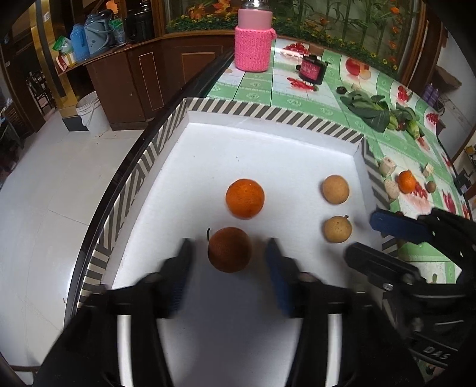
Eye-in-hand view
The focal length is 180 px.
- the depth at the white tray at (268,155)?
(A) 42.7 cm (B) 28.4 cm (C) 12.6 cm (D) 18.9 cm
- D
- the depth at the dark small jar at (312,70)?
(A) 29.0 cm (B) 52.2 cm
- A
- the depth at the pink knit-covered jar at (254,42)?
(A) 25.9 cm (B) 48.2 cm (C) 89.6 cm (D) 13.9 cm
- A
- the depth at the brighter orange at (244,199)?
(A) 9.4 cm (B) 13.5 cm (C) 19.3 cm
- B
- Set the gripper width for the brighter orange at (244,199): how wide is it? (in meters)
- 0.031 m
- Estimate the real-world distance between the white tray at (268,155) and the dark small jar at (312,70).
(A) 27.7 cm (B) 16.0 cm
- A
